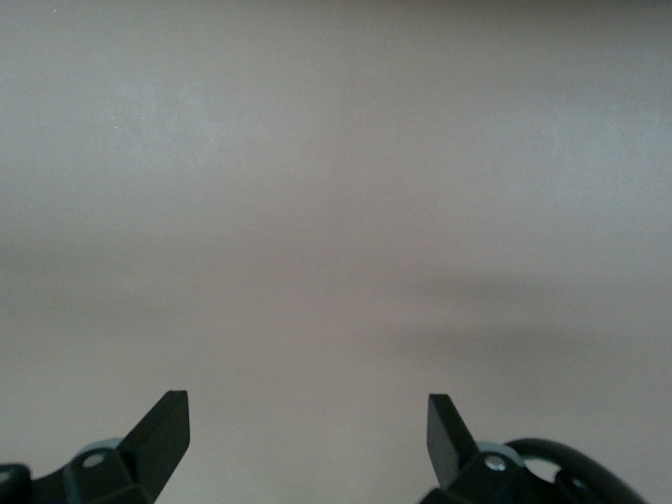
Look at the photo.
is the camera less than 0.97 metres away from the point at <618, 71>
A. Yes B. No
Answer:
A
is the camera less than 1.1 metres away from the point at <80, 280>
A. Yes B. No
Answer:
A
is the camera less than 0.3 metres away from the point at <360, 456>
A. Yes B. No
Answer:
B
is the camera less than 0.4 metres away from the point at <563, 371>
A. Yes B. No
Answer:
B
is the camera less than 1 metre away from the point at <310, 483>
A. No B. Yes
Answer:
B
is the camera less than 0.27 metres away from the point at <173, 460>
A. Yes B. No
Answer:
A
